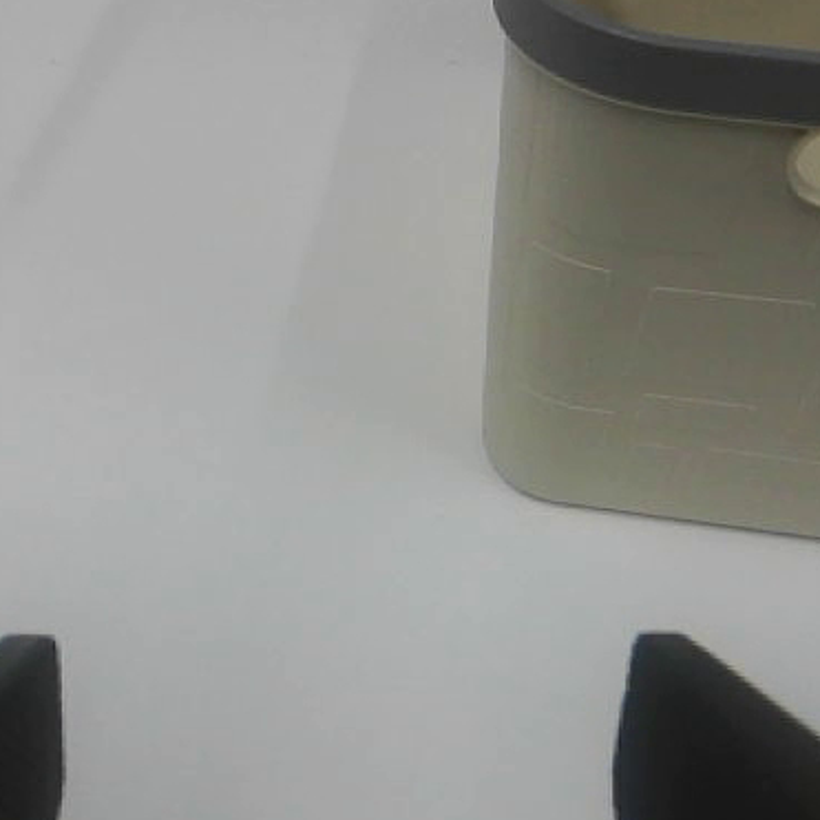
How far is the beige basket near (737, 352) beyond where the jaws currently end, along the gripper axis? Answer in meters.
~0.225 meters
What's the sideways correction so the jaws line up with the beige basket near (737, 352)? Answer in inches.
5.0 inches right
